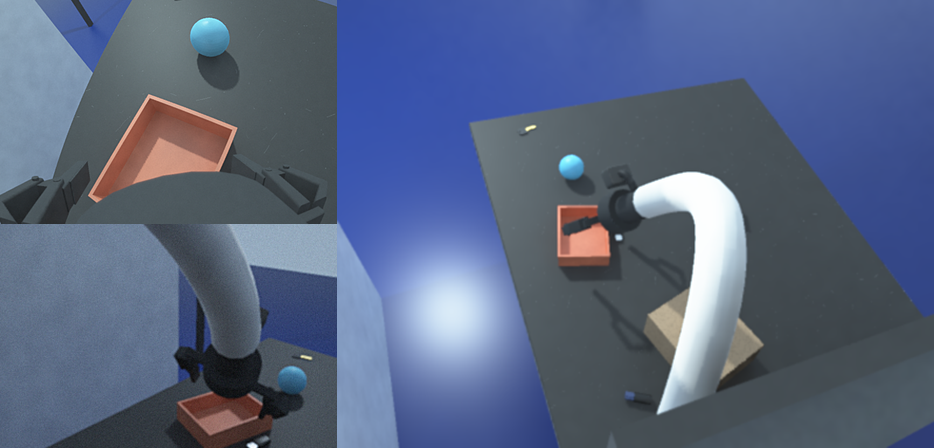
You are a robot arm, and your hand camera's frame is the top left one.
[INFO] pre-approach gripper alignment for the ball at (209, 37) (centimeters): right: 6.3; up: 12.3
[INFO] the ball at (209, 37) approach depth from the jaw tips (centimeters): 8.2
